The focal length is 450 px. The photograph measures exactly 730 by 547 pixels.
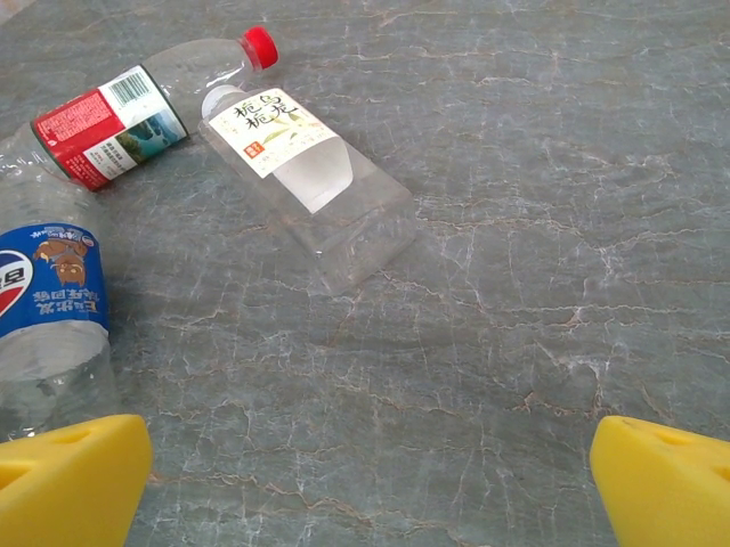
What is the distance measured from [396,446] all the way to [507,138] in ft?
0.746

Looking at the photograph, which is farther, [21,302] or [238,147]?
[238,147]

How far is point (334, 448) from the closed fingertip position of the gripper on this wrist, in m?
0.140

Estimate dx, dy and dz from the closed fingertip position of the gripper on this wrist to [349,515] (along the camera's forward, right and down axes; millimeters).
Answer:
(110, -10, 78)

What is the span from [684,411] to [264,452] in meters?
0.204

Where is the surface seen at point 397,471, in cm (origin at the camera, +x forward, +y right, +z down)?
(21.1, 1.3, 9.6)

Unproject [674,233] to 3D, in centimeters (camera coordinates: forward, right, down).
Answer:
(25.9, 17.9, -2.2)

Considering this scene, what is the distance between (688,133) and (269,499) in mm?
344

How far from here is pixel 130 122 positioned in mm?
327

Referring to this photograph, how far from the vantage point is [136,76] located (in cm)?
33.2

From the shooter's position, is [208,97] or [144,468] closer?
[144,468]

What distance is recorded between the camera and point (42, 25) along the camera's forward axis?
0.550m

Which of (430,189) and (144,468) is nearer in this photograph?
(144,468)

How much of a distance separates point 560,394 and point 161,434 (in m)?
0.209

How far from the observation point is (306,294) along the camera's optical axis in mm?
274

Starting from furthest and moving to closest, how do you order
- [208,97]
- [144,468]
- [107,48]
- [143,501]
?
[107,48]
[208,97]
[143,501]
[144,468]

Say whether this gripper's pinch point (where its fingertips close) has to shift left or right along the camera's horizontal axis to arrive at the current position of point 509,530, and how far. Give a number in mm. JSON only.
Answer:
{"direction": "right", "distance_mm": 60}

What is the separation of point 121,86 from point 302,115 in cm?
14.9

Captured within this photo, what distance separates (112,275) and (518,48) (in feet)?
1.213

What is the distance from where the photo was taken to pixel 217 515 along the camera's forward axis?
211 millimetres

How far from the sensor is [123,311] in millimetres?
288

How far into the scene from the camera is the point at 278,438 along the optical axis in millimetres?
228

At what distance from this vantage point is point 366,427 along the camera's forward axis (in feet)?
0.736

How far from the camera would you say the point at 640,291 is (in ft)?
0.796

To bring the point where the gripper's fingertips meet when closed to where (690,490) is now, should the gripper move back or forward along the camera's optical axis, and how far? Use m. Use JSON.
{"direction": "back", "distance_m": 0.026}

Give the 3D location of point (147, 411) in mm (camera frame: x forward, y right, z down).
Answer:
(246, -124, 79)

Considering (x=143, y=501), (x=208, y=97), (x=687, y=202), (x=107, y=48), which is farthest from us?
(x=107, y=48)
